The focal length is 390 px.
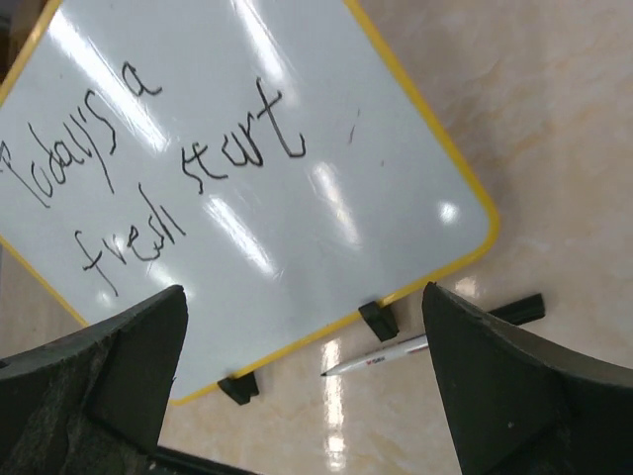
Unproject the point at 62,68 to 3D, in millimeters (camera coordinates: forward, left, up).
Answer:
(247, 164, 111)

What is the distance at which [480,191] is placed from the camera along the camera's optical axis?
0.706ft

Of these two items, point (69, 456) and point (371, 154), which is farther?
point (371, 154)

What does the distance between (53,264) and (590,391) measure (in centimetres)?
38.5

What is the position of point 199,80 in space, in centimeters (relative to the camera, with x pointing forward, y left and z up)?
(22.8, 6.9, 9.5)

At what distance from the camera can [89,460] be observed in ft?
0.279

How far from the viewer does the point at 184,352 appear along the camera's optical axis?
33.7 centimetres

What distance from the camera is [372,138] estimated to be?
21.7 centimetres

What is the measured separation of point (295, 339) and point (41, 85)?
25.0 cm

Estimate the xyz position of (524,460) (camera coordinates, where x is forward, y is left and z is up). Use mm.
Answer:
(80, -44, -46)

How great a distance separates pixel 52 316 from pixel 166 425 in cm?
28.0

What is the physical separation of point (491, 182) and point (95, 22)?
10.50 inches

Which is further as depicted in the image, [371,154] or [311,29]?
[371,154]

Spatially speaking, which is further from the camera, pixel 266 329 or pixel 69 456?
pixel 266 329

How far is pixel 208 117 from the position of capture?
237 millimetres

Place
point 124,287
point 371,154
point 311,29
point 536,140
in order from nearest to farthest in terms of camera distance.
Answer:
point 311,29 < point 371,154 < point 536,140 < point 124,287

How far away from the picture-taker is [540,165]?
9.64 inches

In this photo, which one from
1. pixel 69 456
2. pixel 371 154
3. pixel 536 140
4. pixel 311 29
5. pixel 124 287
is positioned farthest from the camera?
pixel 124 287

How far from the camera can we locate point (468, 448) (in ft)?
0.351

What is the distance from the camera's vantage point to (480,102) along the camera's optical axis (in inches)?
10.55

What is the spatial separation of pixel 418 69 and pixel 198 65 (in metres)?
0.165

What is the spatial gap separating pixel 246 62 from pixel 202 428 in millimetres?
336

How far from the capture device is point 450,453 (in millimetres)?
255
